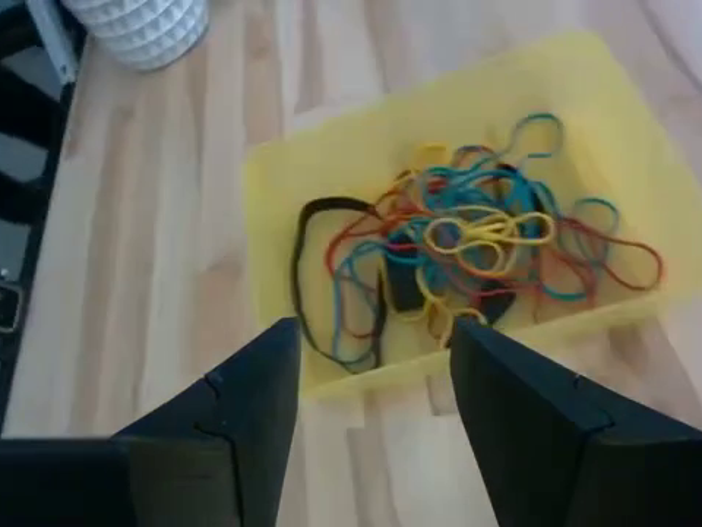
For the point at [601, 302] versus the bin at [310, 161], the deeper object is the bin at [310, 161].
